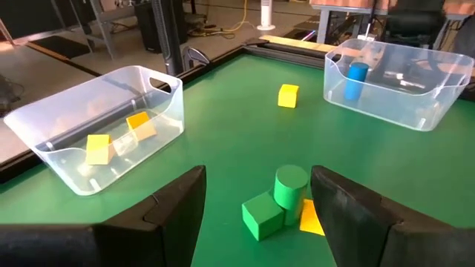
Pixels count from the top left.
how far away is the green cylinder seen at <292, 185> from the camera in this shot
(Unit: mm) The camera is separated from the green cylinder seen at <292, 185> by 218 mm.
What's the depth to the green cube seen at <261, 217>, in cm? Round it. The camera is separated from the green cube seen at <261, 217> by 23 cm.
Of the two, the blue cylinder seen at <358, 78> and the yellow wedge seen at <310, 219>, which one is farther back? In terms of distance to the camera, between the blue cylinder seen at <358, 78> and the yellow wedge seen at <310, 219> the larger belongs to the blue cylinder.
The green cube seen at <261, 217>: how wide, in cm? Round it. The span of the green cube seen at <261, 217> from edge to edge is 4 cm.
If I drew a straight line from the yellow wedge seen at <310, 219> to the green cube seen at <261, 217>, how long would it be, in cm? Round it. Going straight from the yellow wedge seen at <310, 219> to the green cube seen at <261, 217> covers 6 cm.
